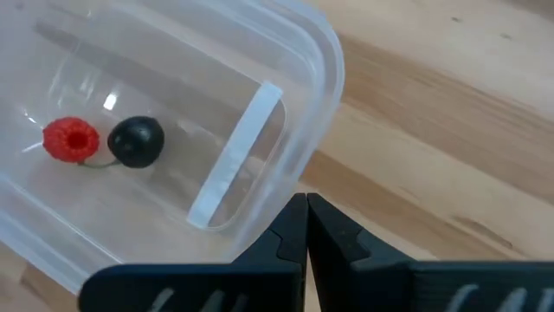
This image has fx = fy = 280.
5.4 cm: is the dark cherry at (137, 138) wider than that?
no
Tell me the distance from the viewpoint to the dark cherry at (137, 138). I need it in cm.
14.0 cm
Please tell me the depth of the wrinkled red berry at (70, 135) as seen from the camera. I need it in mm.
151 mm
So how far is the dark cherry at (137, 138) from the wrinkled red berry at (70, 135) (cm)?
4.3 cm
